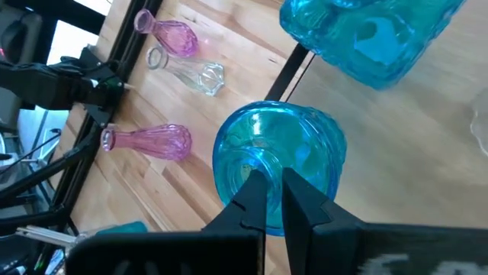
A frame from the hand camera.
Q1. In this photo, is the pink ribbed vase seen at (162,141) on the right or the left side of the gripper?
A1. Left.

Q2. Answer farther or closer: relative to the camera, which way must the blue vase seen at (309,146) move to reach the pink ribbed vase seen at (162,141)?
A2. Farther.

Q3. Relative to the pink ribbed vase seen at (162,141), is the blue vase seen at (309,146) on the left or the right in the image?
A3. Right.

